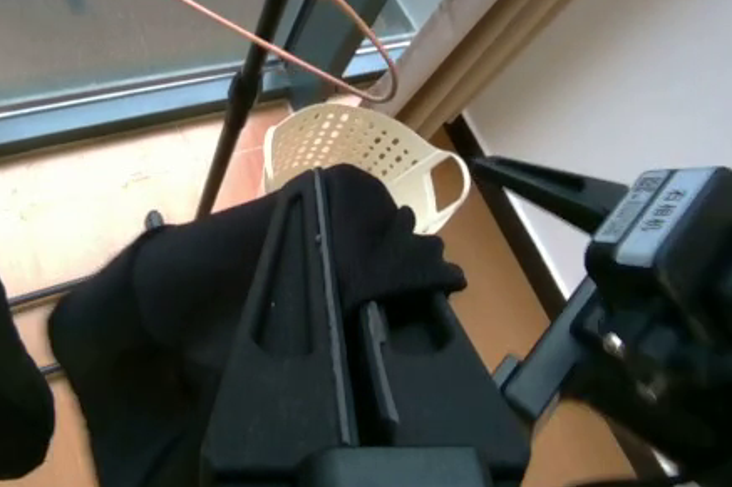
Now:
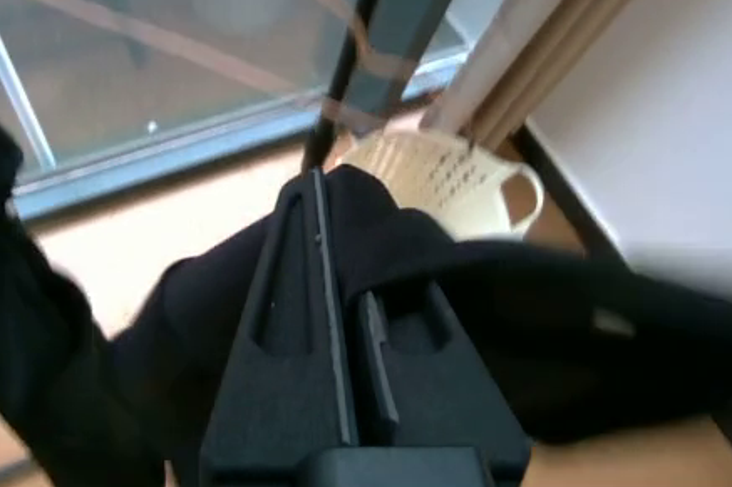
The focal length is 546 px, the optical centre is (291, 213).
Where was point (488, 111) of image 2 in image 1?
[426, 97]
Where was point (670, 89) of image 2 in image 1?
[599, 94]
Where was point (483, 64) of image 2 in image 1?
[426, 48]
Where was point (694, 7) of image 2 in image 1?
[627, 16]
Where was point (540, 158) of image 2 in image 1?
[471, 149]
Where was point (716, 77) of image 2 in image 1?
[639, 87]
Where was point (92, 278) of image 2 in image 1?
[5, 233]
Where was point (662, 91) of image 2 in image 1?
[591, 95]
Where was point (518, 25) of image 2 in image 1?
[463, 11]
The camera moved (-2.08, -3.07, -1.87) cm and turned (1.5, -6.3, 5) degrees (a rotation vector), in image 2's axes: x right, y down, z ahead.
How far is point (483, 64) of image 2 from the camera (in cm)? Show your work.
Match in image 1: (426, 48)
Lens distortion: small
Corrected for the turn = (426, 48) rotated by (-1.5, 6.3, -5) degrees = (475, 44)
Parallax in y = 44 − 64 = -20 px
Pixels from centre = 44 − 213 = -169 px
Depth = (focal length × move down − pixels from centre × move ahead) / parallax = (546 × (-3.07) − (-169) × (-1.87)) / (-20) = (-1676.22 − 316.03) / (-20) = -1992.25 / (-20) = 99.6 cm
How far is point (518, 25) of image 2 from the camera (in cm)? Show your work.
Match in image 1: (463, 11)
Lens distortion: small
Corrected for the turn = (463, 11) rotated by (-1.5, 6.3, -5) degrees = (511, 2)
Parallax in y = 2 − 25 = -23 px
Pixels from centre = 2 − 213 = -211 px
Depth = (focal length × move down − pixels from centre × move ahead) / parallax = (546 × (-3.07) − (-211) × (-1.87)) / (-23) = (-1676.22 − 394.57) / (-23) = -2070.79 / (-23) = 90.0 cm
